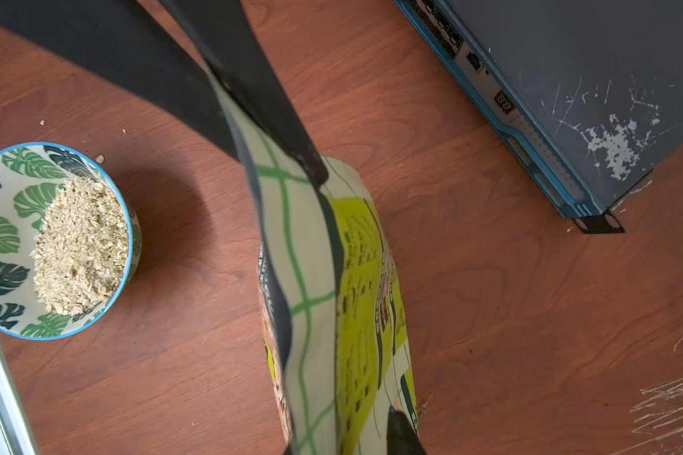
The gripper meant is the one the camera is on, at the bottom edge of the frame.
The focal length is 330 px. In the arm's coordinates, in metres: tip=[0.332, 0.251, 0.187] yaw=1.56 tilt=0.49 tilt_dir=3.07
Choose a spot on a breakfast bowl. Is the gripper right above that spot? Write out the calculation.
Breakfast bowl: pixel (9, 191)
Going straight down, the gripper lands at: (351, 318)
Gap right in the picture ≈ -0.244 m
Gap up in the picture ≈ 0.089 m
Picture right, in the arm's axes = (cos(yaw), sin(yaw)) = (cos(1.56), sin(1.56)) = (0.011, 1.000)
Picture up, in the arm's axes = (-sin(yaw), cos(yaw)) = (-1.000, 0.011)
Move = gap right × picture right + gap up × picture up = -0.244 × (0.011, 1.000) + 0.089 × (-1.000, 0.011) = (-0.092, -0.243) m
New position = tip + move = (0.332, 0.251) + (-0.092, -0.243) = (0.240, 0.008) m
Distance to move = √((-0.092)² + (-0.243)²) = 0.260 m
Lined up (within 0.02 m)? 0.260 ≥ 0.02, so no
